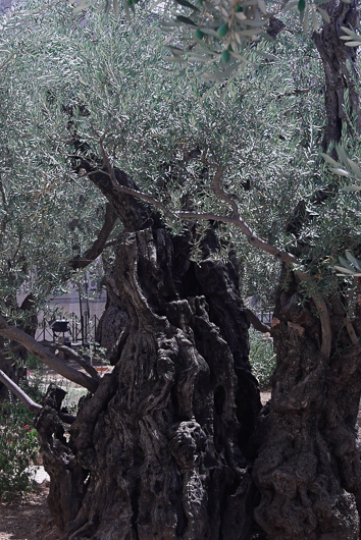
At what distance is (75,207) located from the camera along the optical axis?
32.7 feet

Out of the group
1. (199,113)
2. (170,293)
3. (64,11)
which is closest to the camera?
(199,113)

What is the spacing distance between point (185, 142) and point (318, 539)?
3480 mm

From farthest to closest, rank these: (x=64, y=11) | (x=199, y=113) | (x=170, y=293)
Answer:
(x=64, y=11)
(x=170, y=293)
(x=199, y=113)

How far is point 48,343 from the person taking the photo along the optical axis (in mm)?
9367

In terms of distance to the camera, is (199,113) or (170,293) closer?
(199,113)

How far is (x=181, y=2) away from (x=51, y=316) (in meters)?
7.67

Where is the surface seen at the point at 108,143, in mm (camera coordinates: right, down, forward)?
(-613, -1082, 6938)

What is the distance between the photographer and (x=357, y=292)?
6597 millimetres

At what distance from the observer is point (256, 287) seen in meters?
11.8

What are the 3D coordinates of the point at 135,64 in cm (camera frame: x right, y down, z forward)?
(-41, -186, 733)

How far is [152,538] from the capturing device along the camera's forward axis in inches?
268

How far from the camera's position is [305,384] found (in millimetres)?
7095

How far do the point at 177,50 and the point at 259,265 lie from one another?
7.06 meters

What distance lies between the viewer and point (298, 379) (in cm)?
726

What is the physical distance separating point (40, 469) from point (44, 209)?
4925 mm

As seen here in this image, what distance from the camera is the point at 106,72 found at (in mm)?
6940

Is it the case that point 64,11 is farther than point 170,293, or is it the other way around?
point 64,11

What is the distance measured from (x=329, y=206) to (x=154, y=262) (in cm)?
177

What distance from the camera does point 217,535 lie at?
23.0 ft

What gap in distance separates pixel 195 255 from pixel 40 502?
3726mm

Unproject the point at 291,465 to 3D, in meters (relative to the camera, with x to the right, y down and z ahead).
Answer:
(0.93, 1.64, 6.98)
